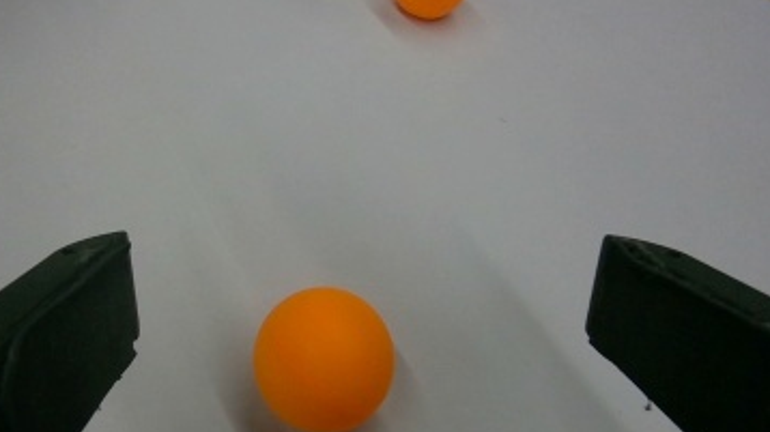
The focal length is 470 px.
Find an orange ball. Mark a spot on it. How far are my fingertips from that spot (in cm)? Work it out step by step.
Where the fingertips would meet: at (358, 248), depth ≈ 11.2 cm
Orange ball: at (323, 355), depth ≈ 11.8 cm
Ahead = object depth − fingertip depth = 11.8 − 11.2 = 0.6 cm
Right of the fingertips ≈ -0.8 cm
Down from the fingertips ≈ 2.7 cm
Total distance = √(ahead² + right² + down²) = √(0.6² + (-0.8)² + 2.7²) = 2.9 cm
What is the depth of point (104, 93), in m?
0.197
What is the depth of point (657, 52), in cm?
25.5
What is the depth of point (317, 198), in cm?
18.3
